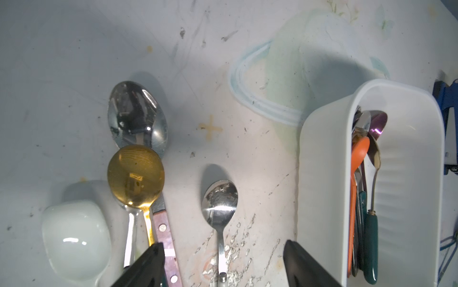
To reach the silver spoon seen at [220, 200], does the orange spoon seen at [360, 148] need to go left or right, judging by the image?
Left
In which horizontal direction in the image should the gripper be moved to increase its clearance from the white storage box seen at [411, 140]?
Left
Which direction on screen, down or up, brings the orange spoon seen at [360, 148] to the silver spoon seen at [220, 200]?
Down
Toward the silver spoon seen at [220, 200], does the white storage box seen at [411, 140] need to move up or down in the image?
Down
